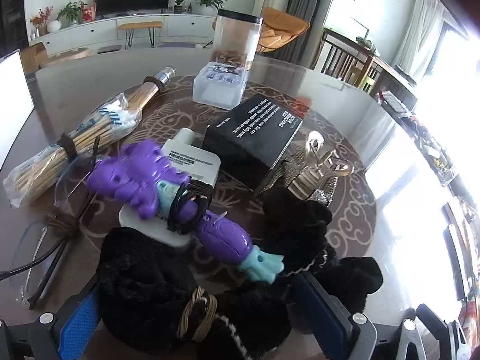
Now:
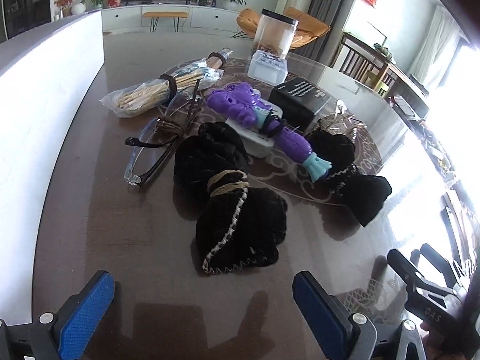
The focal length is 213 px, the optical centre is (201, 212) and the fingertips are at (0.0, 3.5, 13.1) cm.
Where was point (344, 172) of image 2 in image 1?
[307, 268]
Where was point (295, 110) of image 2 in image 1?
[244, 155]
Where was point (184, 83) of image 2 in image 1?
[86, 142]
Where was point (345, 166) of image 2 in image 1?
[310, 257]
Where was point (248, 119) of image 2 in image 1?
[144, 209]
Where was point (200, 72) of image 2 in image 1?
[106, 121]
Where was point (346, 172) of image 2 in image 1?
[310, 267]
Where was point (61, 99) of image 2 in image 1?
out of view
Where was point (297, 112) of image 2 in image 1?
[245, 160]
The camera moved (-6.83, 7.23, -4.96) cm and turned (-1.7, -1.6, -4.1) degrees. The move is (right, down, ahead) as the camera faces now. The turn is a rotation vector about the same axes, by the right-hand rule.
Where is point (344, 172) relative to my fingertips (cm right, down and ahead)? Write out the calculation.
Same point in image 1: (307, 268)
Lens distortion: too large to triangulate
Depth by eye ≈ 15.6 cm
Right of the camera ≈ 12.8 cm
Down from the camera ≈ -3.6 cm
From the fingertips = (right, down, depth) - fingertips = (12.8, -3.6, 15.6) - (0.0, 3.5, 13.1) = (12.8, -7.1, 2.5) cm
Between the fingers? no
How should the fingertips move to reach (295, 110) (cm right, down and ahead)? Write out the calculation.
Same point in image 1: (244, 155)
Lens distortion: too large to triangulate
Depth by eye ≈ 20.7 cm
Right of the camera ≈ 10.8 cm
Down from the camera ≈ -11.7 cm
From the fingertips = (right, down, depth) - fingertips = (10.8, -11.7, 20.7) - (0.0, 3.5, 13.1) = (10.8, -15.2, 7.6) cm
Between the fingers? no
